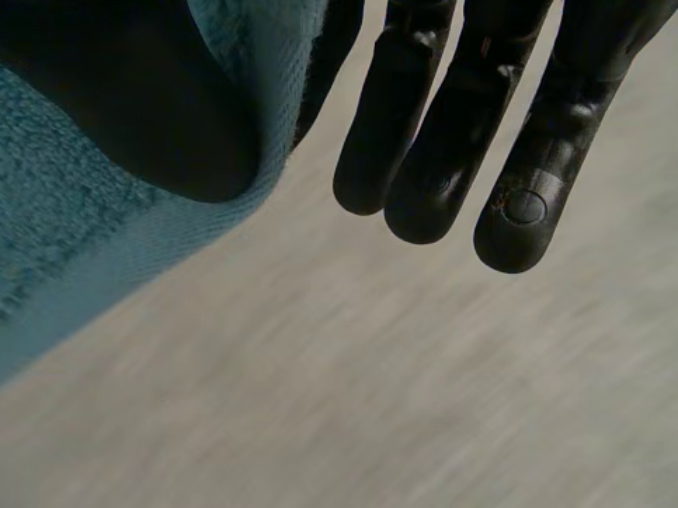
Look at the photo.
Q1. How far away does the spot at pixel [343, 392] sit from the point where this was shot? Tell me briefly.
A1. The z-distance from the camera to the spot at pixel [343, 392] is 61.5 centimetres.

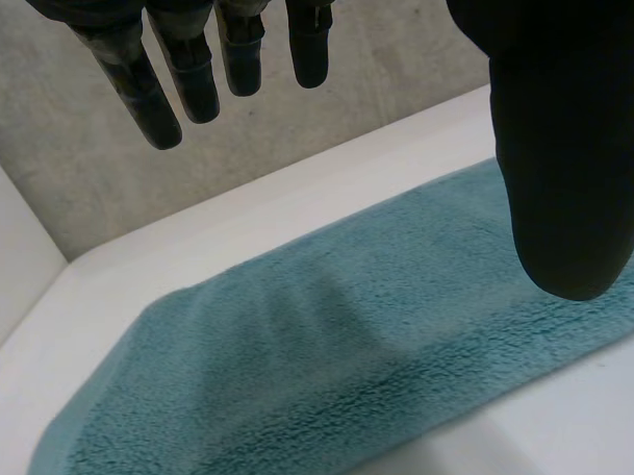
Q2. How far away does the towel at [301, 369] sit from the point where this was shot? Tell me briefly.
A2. The z-distance from the camera to the towel at [301, 369] is 23.3 centimetres.

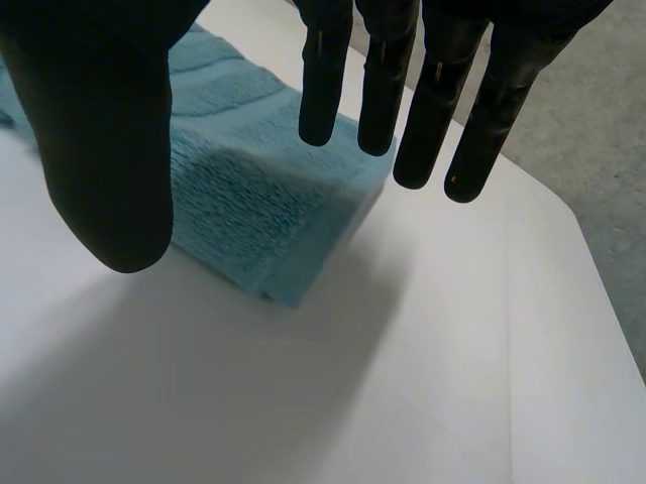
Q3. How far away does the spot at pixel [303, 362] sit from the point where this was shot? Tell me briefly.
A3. The z-distance from the camera to the spot at pixel [303, 362] is 14.1 centimetres.

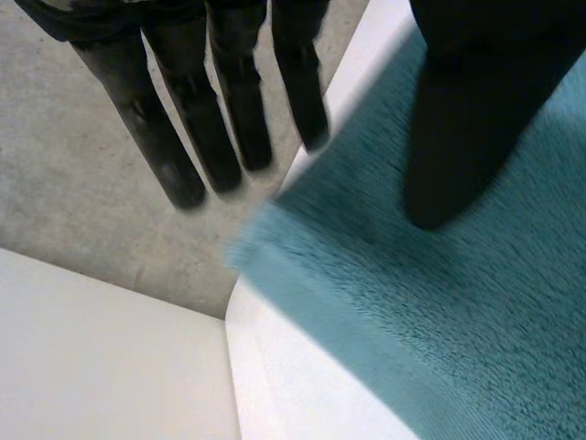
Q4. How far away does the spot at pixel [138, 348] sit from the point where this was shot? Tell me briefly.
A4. The z-distance from the camera to the spot at pixel [138, 348] is 39.0 centimetres.

